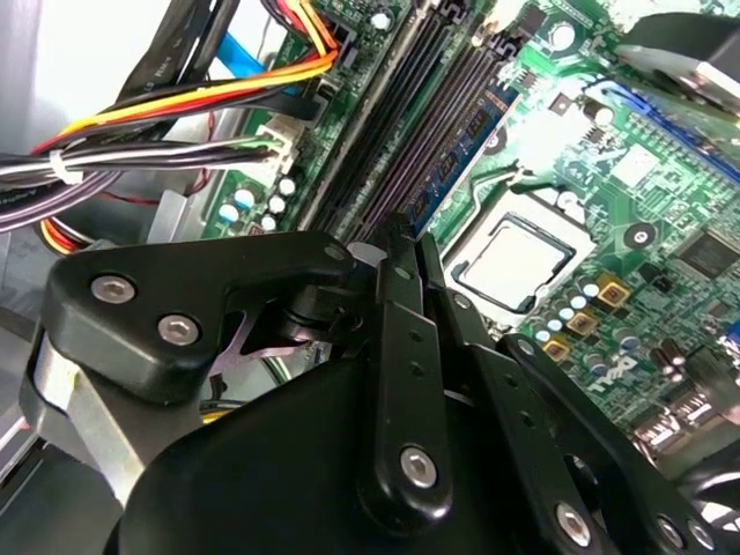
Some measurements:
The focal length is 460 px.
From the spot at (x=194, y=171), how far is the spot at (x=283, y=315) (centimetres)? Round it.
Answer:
The distance of the spot at (x=194, y=171) from the spot at (x=283, y=315) is about 11 cm.
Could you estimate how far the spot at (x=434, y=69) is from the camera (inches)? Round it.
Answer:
In camera coordinates, the spot at (x=434, y=69) has a depth of 6 in.
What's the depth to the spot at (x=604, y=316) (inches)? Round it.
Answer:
From the lens, the spot at (x=604, y=316) is about 8 in away.
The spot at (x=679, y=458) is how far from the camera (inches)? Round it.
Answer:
The range from the camera to the spot at (x=679, y=458) is 9 in.
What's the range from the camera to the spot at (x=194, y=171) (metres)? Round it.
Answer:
The spot at (x=194, y=171) sits 0.19 m from the camera.
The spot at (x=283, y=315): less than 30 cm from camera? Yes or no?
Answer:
Yes
